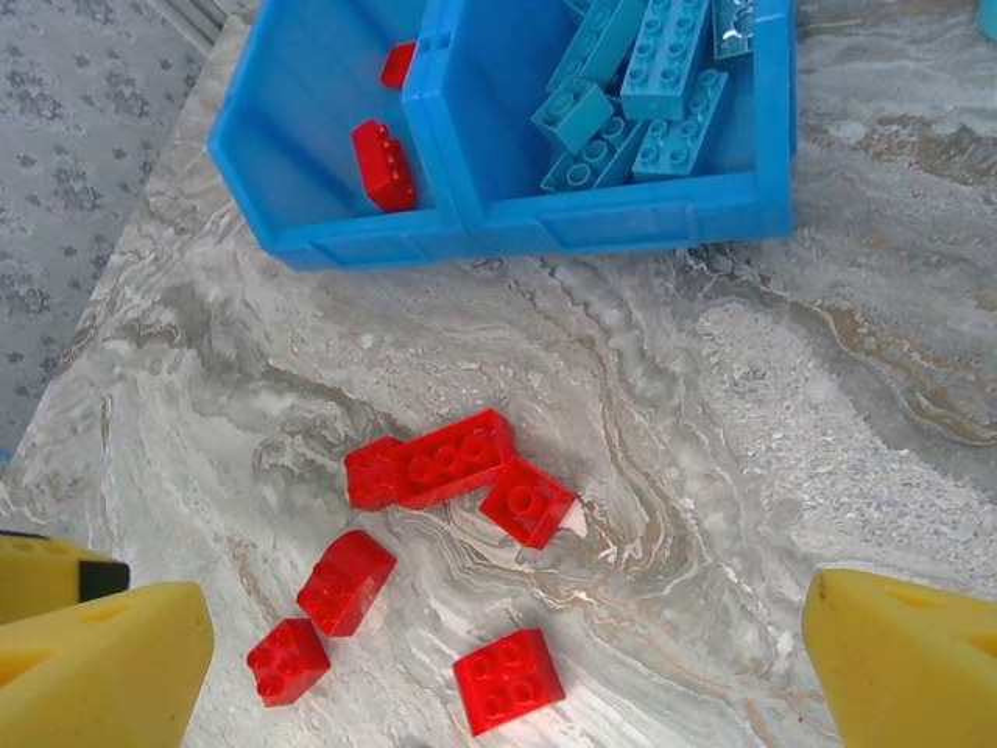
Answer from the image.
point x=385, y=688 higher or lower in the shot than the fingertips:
lower
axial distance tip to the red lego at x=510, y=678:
112 millimeters
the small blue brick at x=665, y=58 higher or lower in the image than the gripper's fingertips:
higher
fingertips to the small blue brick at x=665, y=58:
298 millimeters
